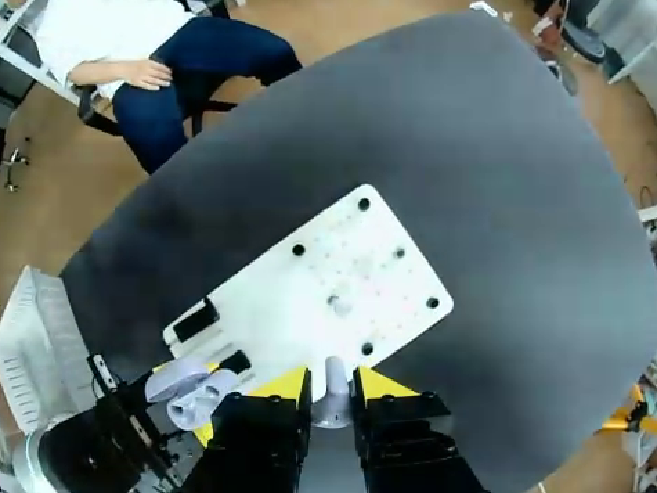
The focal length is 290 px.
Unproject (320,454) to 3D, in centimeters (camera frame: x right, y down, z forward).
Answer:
(-1.2, 23.8, 27.5)

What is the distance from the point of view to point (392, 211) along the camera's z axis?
300 mm

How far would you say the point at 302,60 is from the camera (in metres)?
1.164

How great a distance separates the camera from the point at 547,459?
0.242 metres

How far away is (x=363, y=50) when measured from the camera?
12.95 inches

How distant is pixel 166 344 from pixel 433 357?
1.026 ft

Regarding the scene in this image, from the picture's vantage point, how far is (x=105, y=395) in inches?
5.92

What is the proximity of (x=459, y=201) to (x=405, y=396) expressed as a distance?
26.0 cm

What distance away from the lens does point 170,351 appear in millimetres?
306

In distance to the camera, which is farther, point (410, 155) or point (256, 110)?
point (256, 110)

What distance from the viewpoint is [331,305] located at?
0.272 meters

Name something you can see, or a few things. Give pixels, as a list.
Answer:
- small pale earbud [331,396]

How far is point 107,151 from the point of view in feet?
4.106

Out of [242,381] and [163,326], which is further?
[163,326]

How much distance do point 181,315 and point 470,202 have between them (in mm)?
355

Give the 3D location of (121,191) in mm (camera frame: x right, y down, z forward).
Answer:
(-1057, -295, 1204)

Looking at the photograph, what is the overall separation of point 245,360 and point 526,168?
15.22 inches

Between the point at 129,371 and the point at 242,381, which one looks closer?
the point at 242,381
